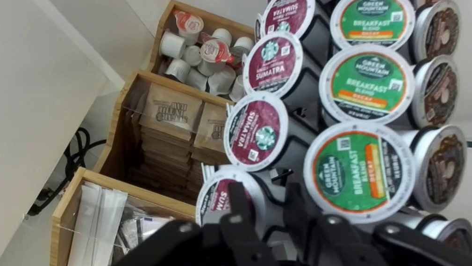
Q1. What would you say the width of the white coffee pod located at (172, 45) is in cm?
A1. 3.3 cm

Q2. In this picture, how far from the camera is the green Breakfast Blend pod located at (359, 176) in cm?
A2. 15.3 cm

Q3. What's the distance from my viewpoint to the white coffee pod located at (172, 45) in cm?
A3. 45.2 cm

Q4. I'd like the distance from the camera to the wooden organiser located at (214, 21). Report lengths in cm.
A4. 46.0 cm

